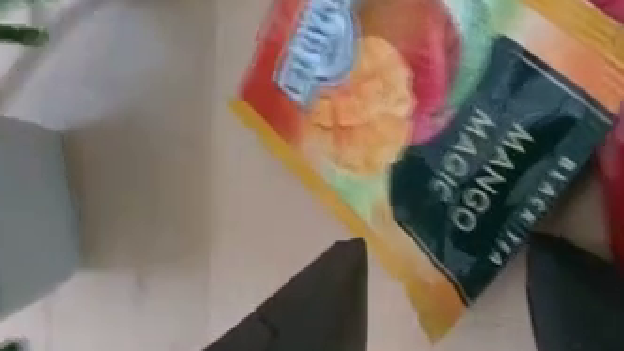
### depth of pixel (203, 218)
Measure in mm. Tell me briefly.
The distance between the lens and pixel (203, 218) is 163 mm.

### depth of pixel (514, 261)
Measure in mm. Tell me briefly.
The distance between the lens and pixel (514, 261) is 107 mm.

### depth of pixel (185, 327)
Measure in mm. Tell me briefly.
The distance between the lens and pixel (185, 327) is 175 mm.

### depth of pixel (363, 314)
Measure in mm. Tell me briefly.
The distance between the lens and pixel (363, 314) is 96 mm.

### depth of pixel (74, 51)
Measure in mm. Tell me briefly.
The distance between the lens and pixel (74, 51) is 192 mm.

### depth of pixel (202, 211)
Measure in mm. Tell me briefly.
The distance between the lens and pixel (202, 211) is 163 mm.

